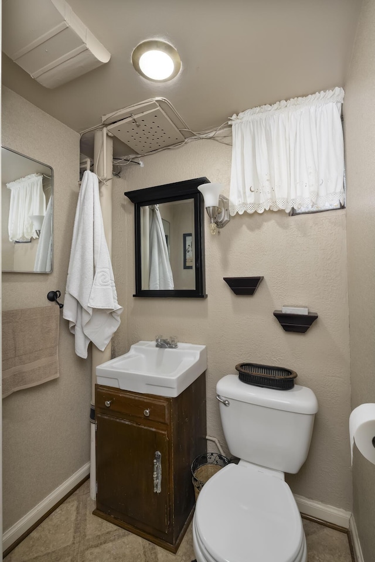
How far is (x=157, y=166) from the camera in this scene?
1963 millimetres

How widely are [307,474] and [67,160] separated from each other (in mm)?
2411

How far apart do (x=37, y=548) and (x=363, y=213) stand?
7.26ft

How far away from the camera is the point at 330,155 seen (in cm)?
143

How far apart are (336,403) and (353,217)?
3.25 feet

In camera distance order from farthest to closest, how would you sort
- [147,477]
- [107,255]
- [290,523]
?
[107,255]
[147,477]
[290,523]

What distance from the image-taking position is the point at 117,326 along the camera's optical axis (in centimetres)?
175

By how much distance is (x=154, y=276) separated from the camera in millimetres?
1966

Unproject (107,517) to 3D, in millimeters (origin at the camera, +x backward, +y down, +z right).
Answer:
(-1503, 1333, -451)

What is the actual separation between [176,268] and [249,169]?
0.79 m

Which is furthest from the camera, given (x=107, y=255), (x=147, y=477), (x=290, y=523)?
(x=107, y=255)

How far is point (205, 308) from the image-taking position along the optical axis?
1795mm

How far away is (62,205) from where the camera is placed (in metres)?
1.70

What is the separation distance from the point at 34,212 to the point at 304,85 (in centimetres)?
163

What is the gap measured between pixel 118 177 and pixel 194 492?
217 cm

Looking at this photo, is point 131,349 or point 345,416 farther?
point 131,349

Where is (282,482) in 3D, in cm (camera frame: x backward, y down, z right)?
(-122, 92, 43)

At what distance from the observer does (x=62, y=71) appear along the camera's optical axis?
1.26 m

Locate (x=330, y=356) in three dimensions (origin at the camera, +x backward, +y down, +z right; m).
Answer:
(-1.47, 0.42, 0.79)

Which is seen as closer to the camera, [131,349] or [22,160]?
[22,160]

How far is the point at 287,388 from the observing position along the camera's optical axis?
1.40 meters

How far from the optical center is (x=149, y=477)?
1.37 meters
